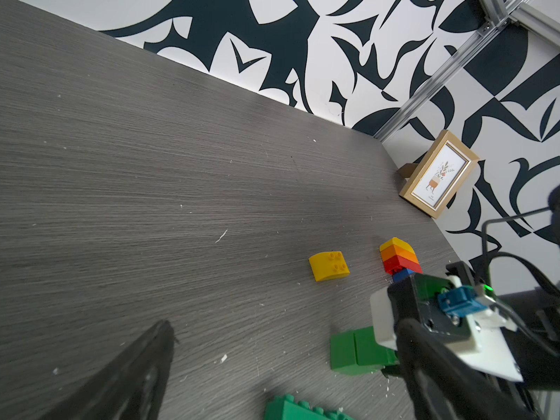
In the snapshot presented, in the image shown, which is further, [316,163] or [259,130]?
[316,163]

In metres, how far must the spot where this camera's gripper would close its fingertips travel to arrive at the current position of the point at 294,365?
0.182

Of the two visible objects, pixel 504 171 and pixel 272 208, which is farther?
pixel 504 171

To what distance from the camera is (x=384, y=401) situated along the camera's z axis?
0.281 meters

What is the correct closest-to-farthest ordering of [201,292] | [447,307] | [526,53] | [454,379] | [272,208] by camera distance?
[454,379] < [447,307] < [201,292] < [272,208] < [526,53]

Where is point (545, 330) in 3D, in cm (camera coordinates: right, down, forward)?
(16.9, 7.2, 15.0)

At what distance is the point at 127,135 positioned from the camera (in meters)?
0.287

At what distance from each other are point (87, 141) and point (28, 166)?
57 mm

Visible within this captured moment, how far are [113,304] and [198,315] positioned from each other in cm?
6.9

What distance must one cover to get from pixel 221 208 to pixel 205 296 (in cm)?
10.7

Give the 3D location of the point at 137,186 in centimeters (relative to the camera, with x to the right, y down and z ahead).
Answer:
(-15.6, -2.5, 25.8)

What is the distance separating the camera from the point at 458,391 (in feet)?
0.215

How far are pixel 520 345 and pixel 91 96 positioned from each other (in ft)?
1.537

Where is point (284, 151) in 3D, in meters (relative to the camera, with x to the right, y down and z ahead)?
(0.010, -0.111, 0.468)

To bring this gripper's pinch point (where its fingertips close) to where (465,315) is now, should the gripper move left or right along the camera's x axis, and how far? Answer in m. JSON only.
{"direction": "right", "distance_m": 0.109}

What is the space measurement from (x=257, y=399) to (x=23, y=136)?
31.5 cm

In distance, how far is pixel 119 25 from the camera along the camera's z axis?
38.4 cm

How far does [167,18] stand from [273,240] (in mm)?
408

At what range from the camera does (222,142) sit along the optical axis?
1.242 ft

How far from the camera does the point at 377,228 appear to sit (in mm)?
497

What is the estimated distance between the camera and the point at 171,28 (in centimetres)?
41.5

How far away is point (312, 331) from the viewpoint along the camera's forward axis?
280 mm

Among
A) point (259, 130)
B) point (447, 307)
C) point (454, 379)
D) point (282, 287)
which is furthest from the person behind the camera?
point (259, 130)

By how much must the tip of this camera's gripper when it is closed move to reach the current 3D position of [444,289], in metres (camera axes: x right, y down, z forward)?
(0.100, -0.002, 0.048)

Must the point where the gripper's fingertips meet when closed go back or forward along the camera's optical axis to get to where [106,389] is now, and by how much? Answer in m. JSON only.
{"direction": "back", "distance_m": 0.033}

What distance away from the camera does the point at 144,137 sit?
299 mm

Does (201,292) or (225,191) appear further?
(225,191)
